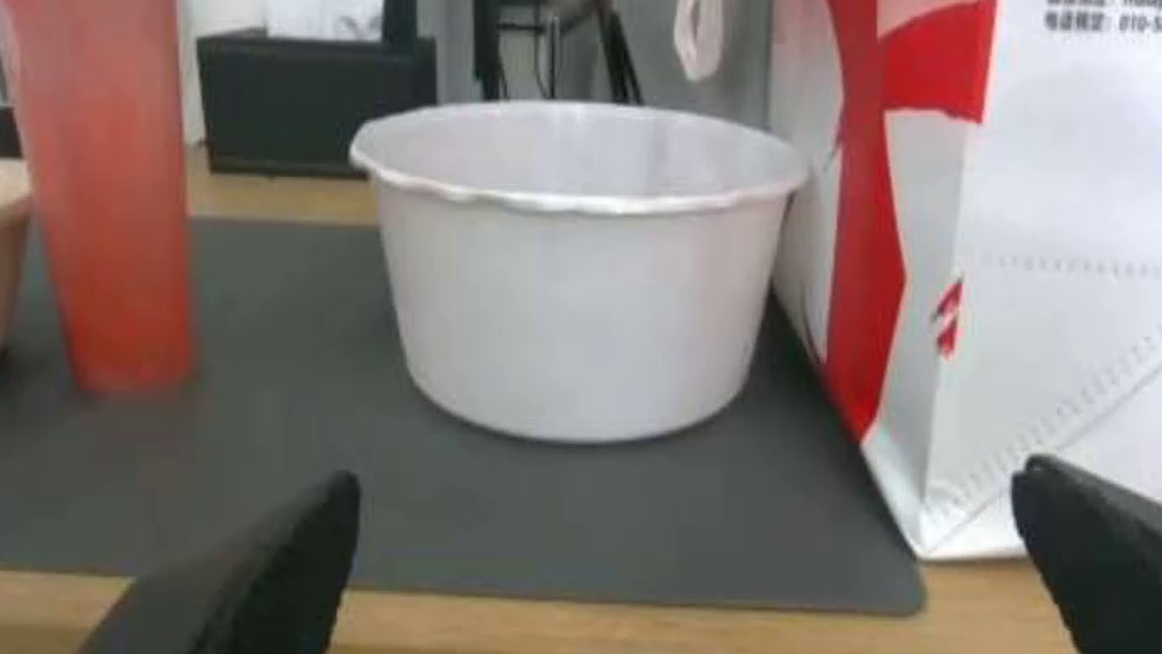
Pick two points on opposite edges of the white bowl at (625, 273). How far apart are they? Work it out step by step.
True size: about 18.0 cm
Opposite edges: (389, 267), (769, 277)
Size in pixels = sqrt((769 - 389)^2 + (277 - 267)^2) = 380 px
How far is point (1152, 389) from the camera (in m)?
0.297
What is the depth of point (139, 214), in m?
0.379
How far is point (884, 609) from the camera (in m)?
0.291
